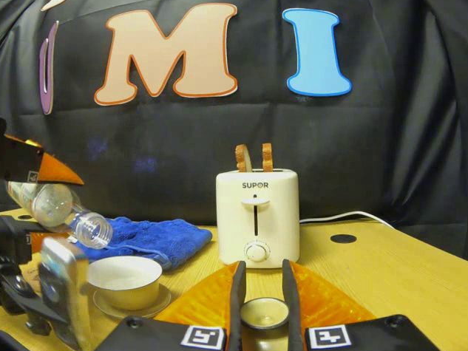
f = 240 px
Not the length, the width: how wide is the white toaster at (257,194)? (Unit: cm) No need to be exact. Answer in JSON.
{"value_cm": 13}

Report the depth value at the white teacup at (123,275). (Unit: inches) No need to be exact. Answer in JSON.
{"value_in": 8}

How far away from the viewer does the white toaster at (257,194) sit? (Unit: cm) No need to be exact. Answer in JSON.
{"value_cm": 33}

